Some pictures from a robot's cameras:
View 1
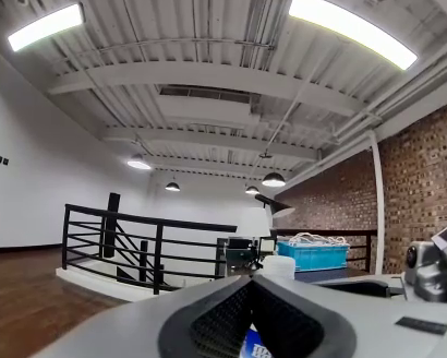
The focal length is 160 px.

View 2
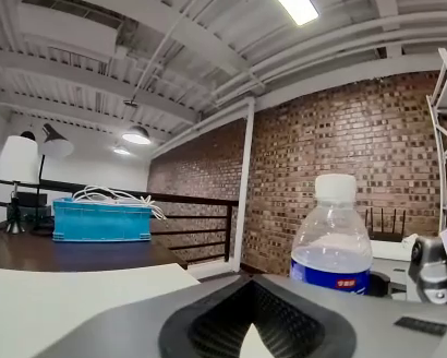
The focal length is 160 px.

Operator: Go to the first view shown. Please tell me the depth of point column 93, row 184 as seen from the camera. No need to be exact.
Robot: Point column 93, row 184 appears at a camera distance of 3.4 m.
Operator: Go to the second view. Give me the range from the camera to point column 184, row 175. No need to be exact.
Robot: Seen from the camera, point column 184, row 175 lies at a depth of 3.6 m.
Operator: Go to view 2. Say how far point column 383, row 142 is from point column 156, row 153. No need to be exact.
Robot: Going straight from point column 383, row 142 to point column 156, row 153 covers 5.2 m.
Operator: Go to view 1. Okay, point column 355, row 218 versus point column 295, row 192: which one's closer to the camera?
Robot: Of point column 355, row 218 and point column 295, row 192, the camera is closer to point column 355, row 218.
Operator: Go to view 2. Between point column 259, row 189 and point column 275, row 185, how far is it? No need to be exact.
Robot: Point column 259, row 189 lies at a distance from point column 275, row 185 of about 0.2 m.
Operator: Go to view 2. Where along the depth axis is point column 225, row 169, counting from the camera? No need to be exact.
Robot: By my estimate, point column 225, row 169 is 2.6 m from the camera.
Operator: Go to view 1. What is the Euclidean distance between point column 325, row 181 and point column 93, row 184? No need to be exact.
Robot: The estimated distance from point column 93, row 184 to point column 325, row 181 is 5.2 m.
